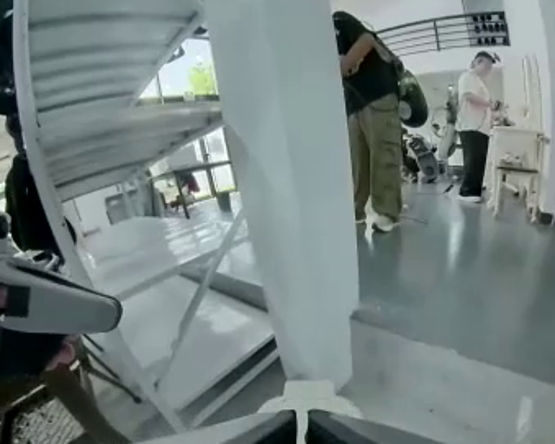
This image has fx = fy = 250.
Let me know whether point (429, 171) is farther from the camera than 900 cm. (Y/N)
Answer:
N.
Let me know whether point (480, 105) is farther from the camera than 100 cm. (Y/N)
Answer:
Y.
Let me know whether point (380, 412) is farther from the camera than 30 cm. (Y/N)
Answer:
Y.
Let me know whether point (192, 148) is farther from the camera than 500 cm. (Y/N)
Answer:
N.
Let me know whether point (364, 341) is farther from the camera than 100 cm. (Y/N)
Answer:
N.
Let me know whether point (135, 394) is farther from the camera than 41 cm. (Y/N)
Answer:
Y.
